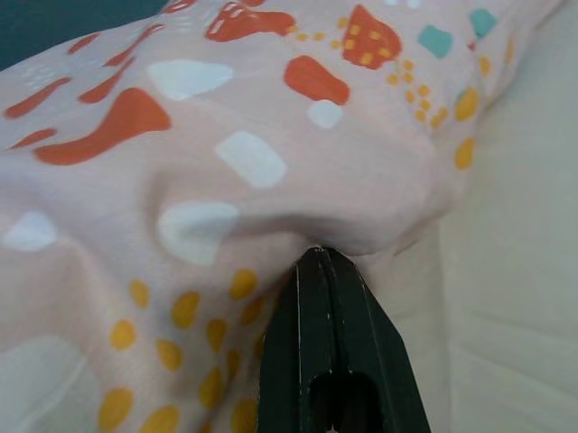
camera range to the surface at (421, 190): 0.106 m
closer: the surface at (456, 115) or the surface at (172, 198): the surface at (172, 198)
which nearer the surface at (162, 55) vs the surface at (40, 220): the surface at (40, 220)
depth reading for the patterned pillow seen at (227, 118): 0.092 m
